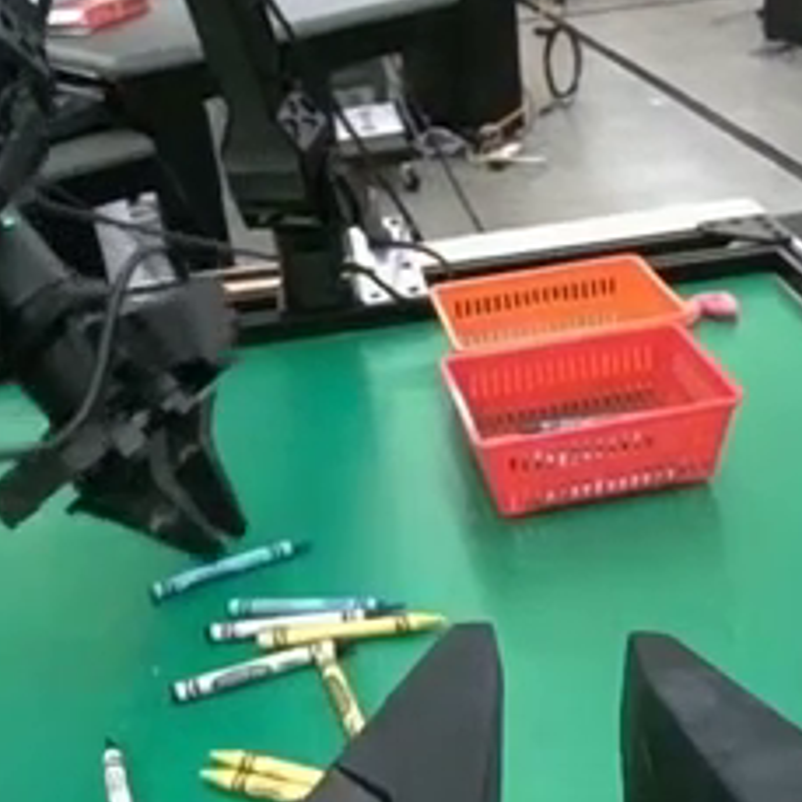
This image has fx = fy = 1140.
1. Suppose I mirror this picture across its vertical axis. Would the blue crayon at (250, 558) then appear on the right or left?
right
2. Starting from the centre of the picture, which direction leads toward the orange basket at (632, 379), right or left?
right
